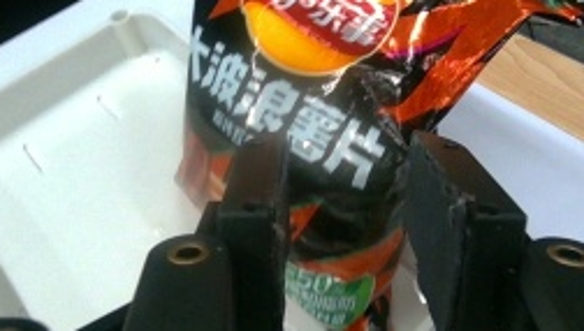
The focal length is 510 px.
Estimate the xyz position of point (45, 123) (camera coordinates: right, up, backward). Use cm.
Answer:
(-18.6, 3.2, -38.0)

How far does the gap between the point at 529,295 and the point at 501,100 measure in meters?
0.307

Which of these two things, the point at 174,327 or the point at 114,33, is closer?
the point at 174,327

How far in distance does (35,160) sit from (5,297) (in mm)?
103

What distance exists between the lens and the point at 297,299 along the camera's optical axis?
24.0cm

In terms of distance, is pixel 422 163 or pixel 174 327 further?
pixel 422 163

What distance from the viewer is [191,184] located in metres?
0.261

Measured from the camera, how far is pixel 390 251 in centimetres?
21.5

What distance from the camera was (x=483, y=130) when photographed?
0.334m

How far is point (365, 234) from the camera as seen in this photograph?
0.202 metres

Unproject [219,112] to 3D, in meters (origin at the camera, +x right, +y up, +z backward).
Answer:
(-0.031, 0.023, -0.217)

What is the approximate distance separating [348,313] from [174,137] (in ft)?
0.611

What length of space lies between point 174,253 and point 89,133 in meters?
0.329

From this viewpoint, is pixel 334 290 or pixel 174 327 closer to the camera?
pixel 174 327

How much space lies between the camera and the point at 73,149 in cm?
36.2

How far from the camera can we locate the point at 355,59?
0.195 metres

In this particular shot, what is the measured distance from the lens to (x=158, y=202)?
32.7 cm

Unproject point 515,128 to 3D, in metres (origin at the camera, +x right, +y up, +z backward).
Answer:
(0.148, 0.025, -0.331)

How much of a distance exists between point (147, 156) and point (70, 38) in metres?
0.163

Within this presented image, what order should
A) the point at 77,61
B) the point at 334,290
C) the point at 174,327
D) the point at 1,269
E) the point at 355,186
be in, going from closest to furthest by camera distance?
the point at 174,327, the point at 355,186, the point at 334,290, the point at 1,269, the point at 77,61

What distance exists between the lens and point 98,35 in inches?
15.12

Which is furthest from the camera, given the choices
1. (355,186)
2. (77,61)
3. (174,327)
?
(77,61)

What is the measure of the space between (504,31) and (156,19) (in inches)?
11.55
